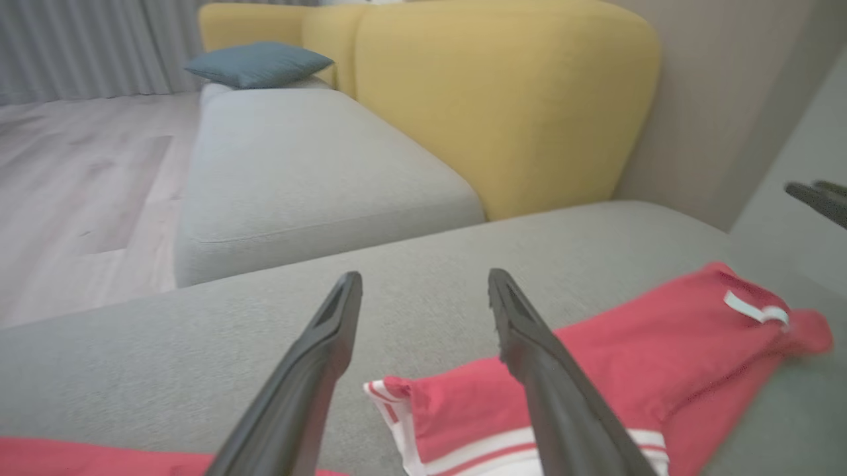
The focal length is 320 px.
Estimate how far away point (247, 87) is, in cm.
126.8
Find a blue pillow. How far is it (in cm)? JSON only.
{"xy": [257, 63], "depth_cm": 131.8}
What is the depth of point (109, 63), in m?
2.454
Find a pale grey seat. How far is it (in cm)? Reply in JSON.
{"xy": [298, 164], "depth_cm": 63.0}
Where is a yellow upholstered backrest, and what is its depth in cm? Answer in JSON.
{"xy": [502, 99], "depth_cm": 61.4}
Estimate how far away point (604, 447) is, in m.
0.054
